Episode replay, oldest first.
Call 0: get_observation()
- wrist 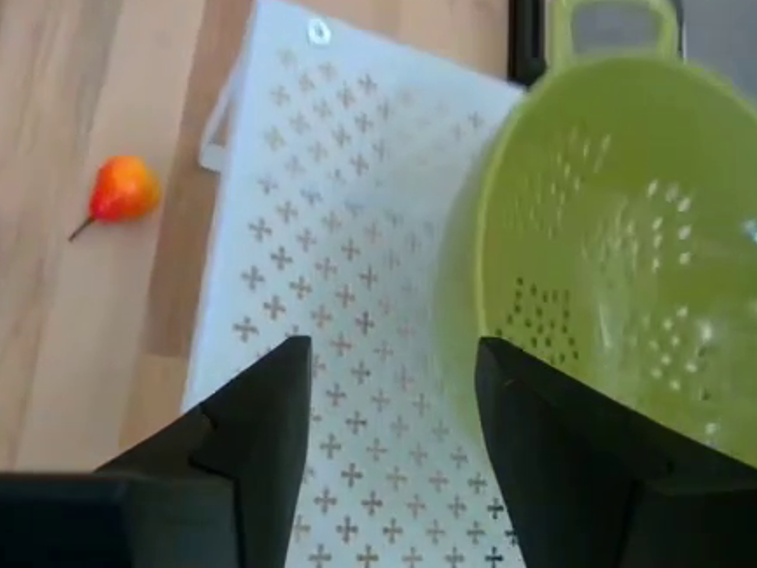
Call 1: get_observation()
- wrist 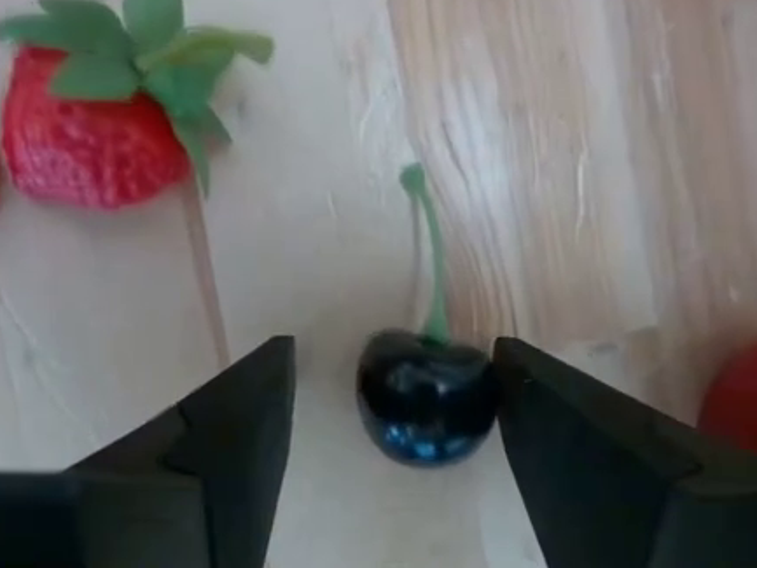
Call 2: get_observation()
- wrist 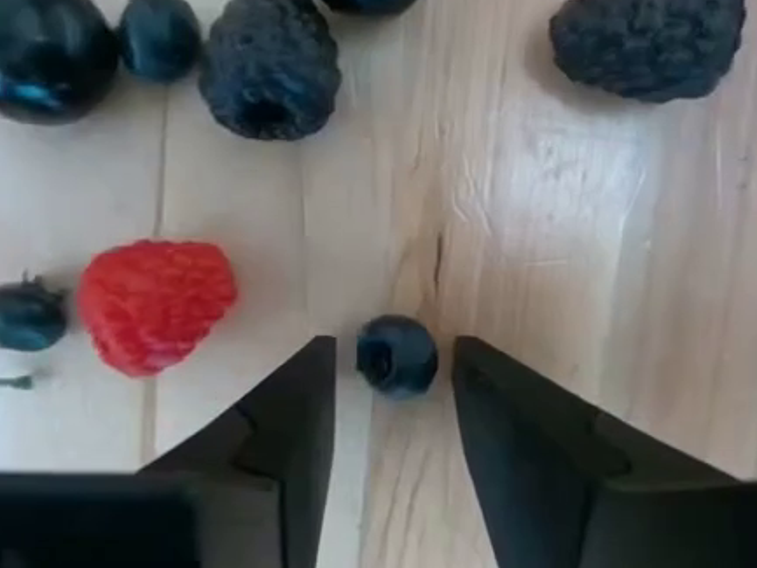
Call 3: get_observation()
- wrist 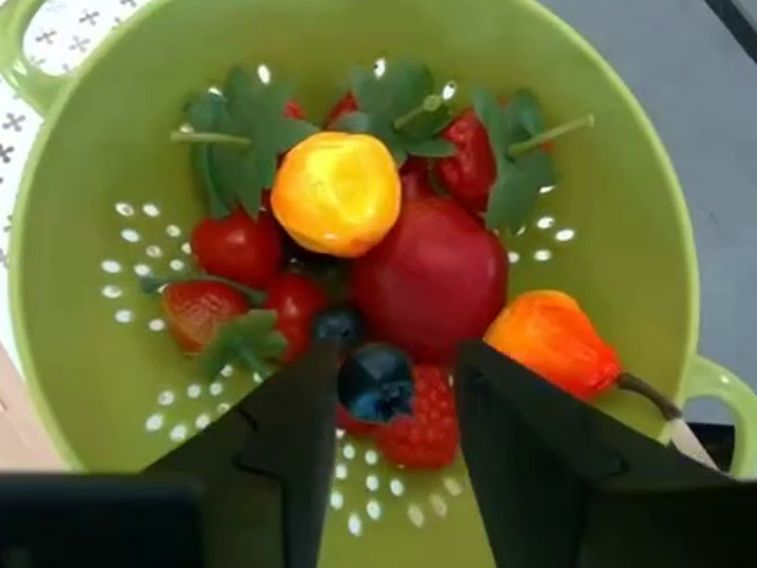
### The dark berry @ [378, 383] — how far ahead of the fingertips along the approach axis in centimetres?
0.8

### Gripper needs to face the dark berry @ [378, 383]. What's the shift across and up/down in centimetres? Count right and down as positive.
-0.3, 1.0

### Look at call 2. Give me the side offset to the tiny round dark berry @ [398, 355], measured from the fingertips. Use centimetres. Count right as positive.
-0.1

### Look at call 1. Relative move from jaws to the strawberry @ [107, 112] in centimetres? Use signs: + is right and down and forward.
-4.6, -4.7, -0.8

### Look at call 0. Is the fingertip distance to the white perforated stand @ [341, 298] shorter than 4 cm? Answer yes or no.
no

